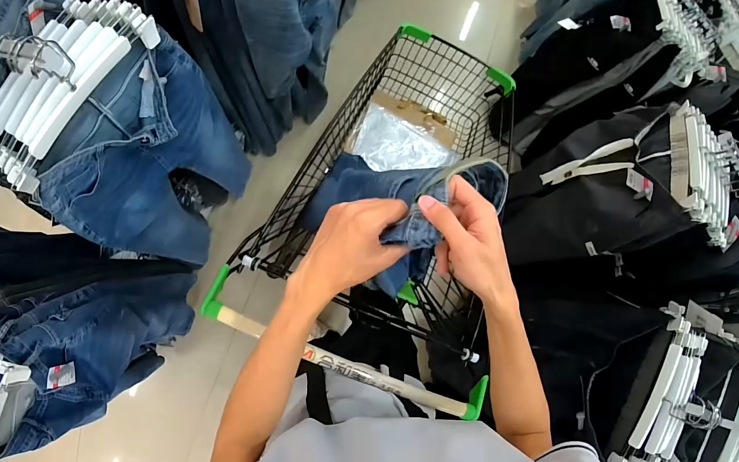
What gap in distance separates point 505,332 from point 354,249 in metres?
0.186

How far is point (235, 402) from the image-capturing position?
34.6cm

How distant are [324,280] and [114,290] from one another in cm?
58.3

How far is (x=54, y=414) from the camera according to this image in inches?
17.02

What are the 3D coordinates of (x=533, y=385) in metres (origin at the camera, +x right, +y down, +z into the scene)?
(0.202, 0.180, 0.367)

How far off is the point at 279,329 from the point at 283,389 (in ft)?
0.248

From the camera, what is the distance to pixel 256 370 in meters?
0.350

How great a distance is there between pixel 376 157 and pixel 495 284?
32.49 inches

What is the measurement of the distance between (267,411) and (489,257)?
290 millimetres

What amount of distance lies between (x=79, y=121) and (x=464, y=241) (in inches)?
21.76

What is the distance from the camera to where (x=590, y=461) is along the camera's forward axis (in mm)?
259

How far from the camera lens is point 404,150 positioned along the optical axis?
1.094 meters

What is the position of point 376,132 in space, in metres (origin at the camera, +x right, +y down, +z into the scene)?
(0.024, -0.311, 1.089)

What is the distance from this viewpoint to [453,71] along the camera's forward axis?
972 millimetres

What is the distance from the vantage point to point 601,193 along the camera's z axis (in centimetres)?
75.7

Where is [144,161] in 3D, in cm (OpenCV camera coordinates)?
(-45.6, -15.4, 61.4)

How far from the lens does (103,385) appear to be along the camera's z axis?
1.862 ft

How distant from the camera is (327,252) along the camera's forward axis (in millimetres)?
360
